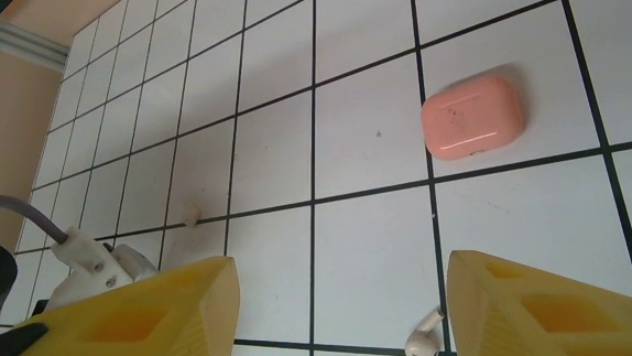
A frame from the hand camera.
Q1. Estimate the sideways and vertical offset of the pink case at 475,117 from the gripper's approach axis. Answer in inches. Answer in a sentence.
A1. Aligning the claw with the pink case at 475,117 in the gripper's frame takes 3.2 inches to the right and 1.7 inches down.

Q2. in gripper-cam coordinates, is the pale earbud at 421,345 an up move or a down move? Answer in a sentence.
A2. To aim directly at the pale earbud at 421,345, the end effector must shift, in its own camera frame, down.

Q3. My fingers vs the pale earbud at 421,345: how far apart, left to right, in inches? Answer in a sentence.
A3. The horizontal offset in the image from the tool tip to the pale earbud at 421,345 is 1.9 inches to the right.

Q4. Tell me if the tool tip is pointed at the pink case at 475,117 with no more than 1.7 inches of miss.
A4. no

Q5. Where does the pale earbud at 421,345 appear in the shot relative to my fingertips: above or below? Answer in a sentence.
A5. In the shot, the pale earbud at 421,345 is below the fingertips.

